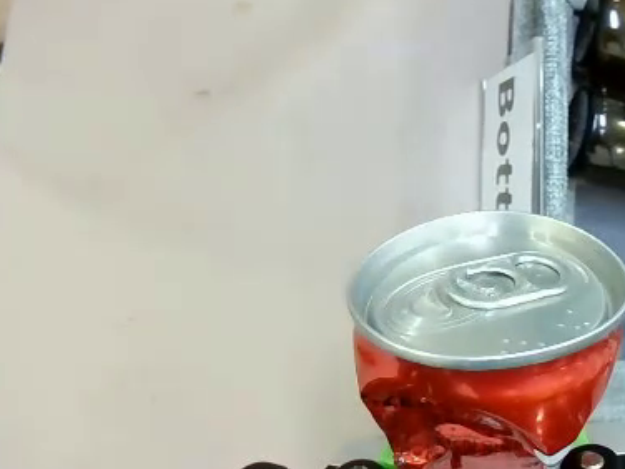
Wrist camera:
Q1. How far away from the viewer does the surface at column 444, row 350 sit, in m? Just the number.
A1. 0.106

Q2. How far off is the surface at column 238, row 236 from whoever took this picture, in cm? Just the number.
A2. 35.9

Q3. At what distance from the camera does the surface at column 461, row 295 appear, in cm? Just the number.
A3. 11.7

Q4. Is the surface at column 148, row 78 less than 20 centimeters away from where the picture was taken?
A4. No.

